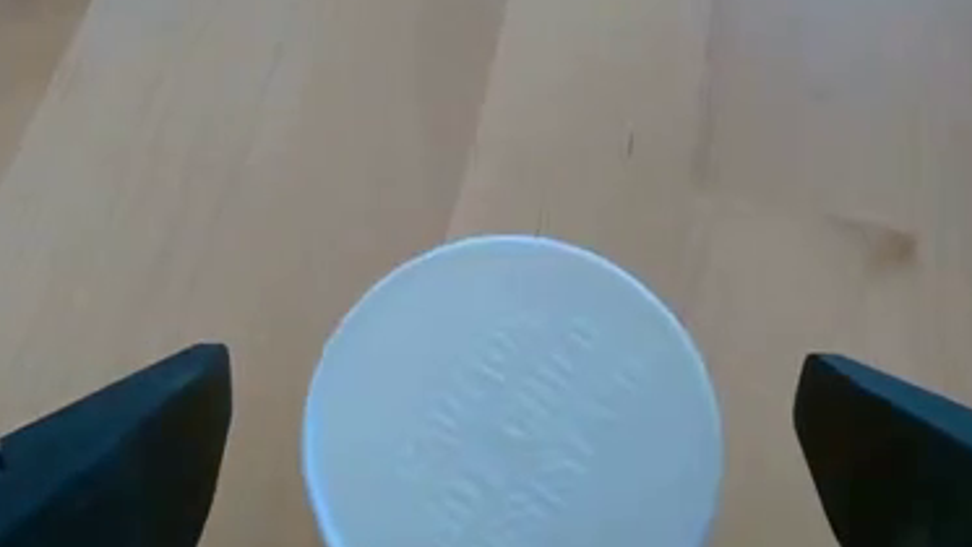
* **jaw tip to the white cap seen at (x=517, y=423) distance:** 19 millimeters
